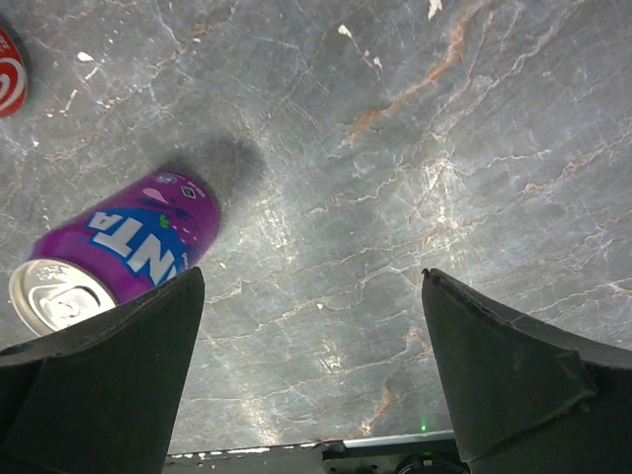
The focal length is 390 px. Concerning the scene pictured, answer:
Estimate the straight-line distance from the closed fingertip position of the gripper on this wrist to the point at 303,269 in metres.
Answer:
0.13

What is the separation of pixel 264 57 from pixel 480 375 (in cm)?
20.0

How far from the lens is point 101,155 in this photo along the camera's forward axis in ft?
0.87

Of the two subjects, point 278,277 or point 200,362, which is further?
point 200,362

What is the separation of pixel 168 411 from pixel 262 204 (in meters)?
0.17

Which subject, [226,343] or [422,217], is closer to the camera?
[422,217]

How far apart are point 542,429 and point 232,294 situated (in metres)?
0.26

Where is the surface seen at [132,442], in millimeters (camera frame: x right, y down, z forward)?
(-45, 51, 95)

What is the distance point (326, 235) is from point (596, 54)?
181 millimetres

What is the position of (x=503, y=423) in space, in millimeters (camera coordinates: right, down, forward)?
(41, 41, 84)

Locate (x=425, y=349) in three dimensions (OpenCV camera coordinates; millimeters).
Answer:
(85, 86, 299)

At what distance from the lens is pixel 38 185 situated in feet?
0.93

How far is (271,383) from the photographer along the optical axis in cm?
34.1

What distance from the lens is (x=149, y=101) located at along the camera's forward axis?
0.797 feet

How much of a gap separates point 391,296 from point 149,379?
204 millimetres

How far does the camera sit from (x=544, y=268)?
25.4 centimetres

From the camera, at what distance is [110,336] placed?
0.09 m

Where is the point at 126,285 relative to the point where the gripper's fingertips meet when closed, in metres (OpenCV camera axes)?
(-0.084, 0.005, 0.024)

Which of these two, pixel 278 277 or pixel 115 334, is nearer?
pixel 115 334

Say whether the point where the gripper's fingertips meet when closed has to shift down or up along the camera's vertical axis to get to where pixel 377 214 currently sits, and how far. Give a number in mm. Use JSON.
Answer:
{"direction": "up", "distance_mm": 32}

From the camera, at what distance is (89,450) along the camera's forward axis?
7.9 cm

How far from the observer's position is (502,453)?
0.280 feet

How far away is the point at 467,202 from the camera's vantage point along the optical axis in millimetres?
242

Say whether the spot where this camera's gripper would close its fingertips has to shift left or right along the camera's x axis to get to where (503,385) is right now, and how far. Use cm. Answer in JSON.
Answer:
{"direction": "right", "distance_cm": 4.3}

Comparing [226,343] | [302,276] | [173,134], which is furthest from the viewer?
[226,343]

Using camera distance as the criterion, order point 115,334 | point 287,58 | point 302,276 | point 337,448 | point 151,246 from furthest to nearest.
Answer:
point 337,448, point 302,276, point 287,58, point 151,246, point 115,334

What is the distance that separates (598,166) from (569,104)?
4.2 centimetres
